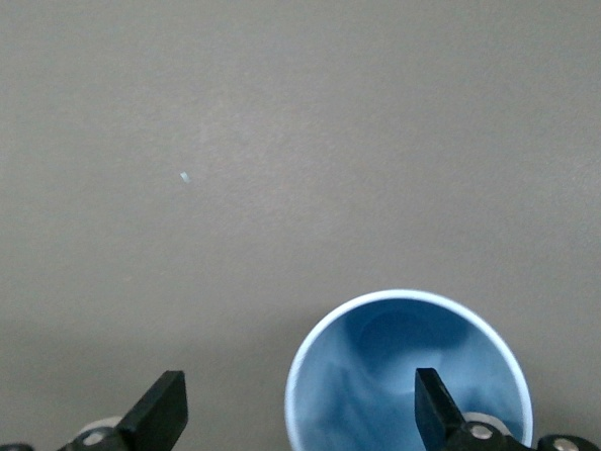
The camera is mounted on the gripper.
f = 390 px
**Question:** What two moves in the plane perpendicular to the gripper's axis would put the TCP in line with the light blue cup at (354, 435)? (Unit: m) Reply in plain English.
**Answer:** The in-plane displacement from the gripper axis to the light blue cup at (354, 435) amounts to 0.023 metres to the right and 0.025 metres down.

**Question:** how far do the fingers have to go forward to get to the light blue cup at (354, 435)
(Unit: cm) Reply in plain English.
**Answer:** Depth-wise, along the approach, the light blue cup at (354, 435) lies in front of the fingers by 1.3 centimetres.

